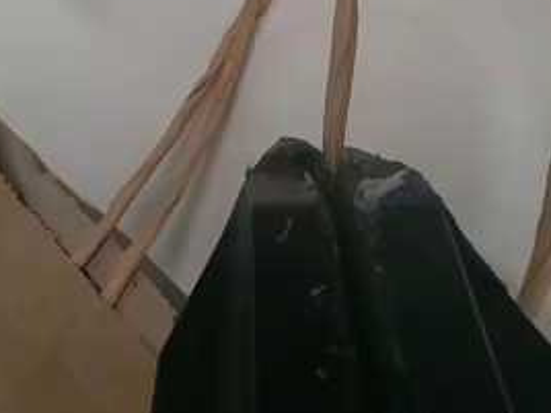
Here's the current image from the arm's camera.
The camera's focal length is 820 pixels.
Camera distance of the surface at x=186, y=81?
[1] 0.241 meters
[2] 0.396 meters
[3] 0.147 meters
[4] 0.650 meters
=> [3] 0.147 meters
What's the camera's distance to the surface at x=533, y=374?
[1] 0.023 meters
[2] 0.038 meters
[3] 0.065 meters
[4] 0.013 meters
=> [3] 0.065 meters
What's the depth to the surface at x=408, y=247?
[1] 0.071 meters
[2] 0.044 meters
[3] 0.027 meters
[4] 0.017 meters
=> [1] 0.071 meters
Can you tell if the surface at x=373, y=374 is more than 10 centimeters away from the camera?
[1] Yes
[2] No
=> [2] No
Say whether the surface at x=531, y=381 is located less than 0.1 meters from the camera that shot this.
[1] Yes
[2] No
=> [1] Yes
